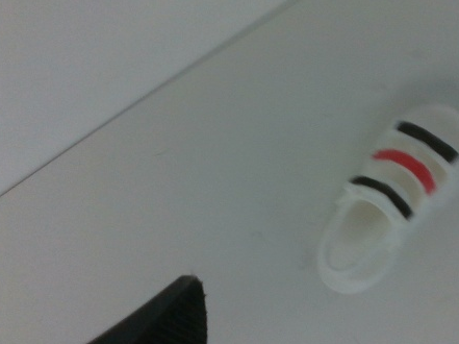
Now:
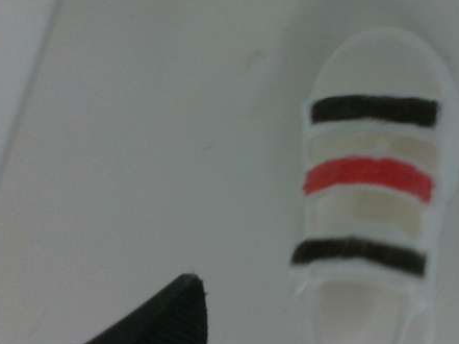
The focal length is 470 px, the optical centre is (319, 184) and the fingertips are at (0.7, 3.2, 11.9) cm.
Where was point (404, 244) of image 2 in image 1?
[407, 202]
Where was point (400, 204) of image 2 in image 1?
[414, 185]
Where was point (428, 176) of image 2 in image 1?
[435, 184]
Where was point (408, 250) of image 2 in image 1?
[408, 206]
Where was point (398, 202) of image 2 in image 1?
[413, 184]
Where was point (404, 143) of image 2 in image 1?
[432, 163]
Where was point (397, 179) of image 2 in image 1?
[420, 174]
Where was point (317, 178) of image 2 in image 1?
[382, 153]
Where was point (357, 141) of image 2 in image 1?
[411, 149]
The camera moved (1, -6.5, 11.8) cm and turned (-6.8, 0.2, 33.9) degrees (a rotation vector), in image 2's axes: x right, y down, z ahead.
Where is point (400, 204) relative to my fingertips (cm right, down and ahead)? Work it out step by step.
In image 1: (414, 185)
Lens distortion: small
Without the rotation = (414, 185) rotated by (6.8, -0.2, -33.9) degrees = (382, 79)
Parallax in y = 79 − 204 = -125 px
Pixels from centre = 79 − 184 = -105 px
Depth = (focal length × move down − pixels from centre × move ahead) / parallax = (470 × (-6.5) − (-105) × 11.8) / (-125) = (-3055 − (-1239)) / (-125) = -1816 / (-125) = 14.5 cm
Right of the camera = (x − centre x) × depth / focal length = (400 − 319) × 14.5 / 470 = 2.5 cm
Down from the camera = (y − centre y) × depth / focal length = (204 − 184) × 14.5 / 470 = 0.6 cm
Offset = (right, down, depth) − fingertips = (2.5, 0.6, 14.5) − (0.7, 3.2, 11.9) = (1.8, -2.6, 2.6) cm
Is that point where the fingertips would close? no
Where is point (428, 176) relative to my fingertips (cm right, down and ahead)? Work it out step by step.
In image 1: (435, 184)
Lens distortion: small
Without the rotation = (435, 184) rotated by (6.8, -0.2, -33.9) degrees = (399, 66)
Parallax in y = 66 − 176 = -110 px
Pixels from centre = 66 − 184 = -118 px
Depth = (focal length × move down − pixels from centre × move ahead) / parallax = (470 × (-6.5) − (-118) × 11.8) / (-110) = (-3055 − (-1392.4)) / (-110) = -1662.6 / (-110) = 15.1 cm
Right of the camera = (x − centre x) × depth / focal length = (428 − 319) × 15.1 / 470 = 3.5 cm
Down from the camera = (y − centre y) × depth / focal length = (176 − 184) × 15.1 / 470 = -0.3 cm
Offset = (right, down, depth) − fingertips = (3.5, -0.3, 15.1) − (0.7, 3.2, 11.9) = (2.8, -3.5, 3.2) cm
Is that point where the fingertips would close? no
